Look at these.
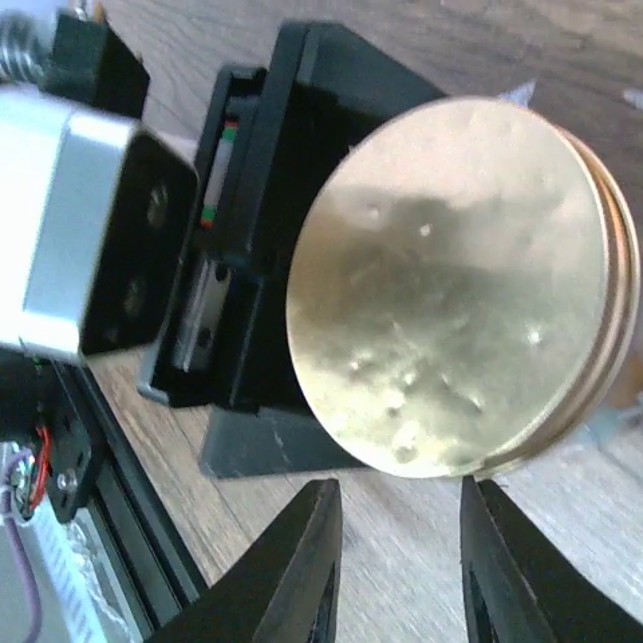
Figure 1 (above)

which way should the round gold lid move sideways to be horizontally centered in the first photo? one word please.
left

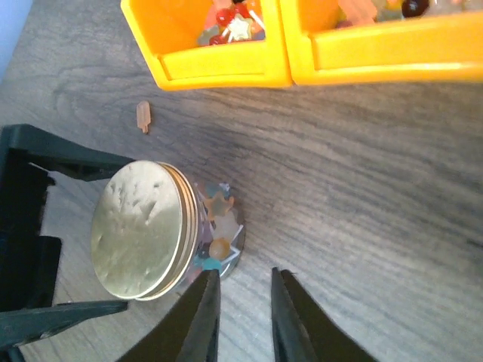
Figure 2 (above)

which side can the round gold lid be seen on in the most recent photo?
left

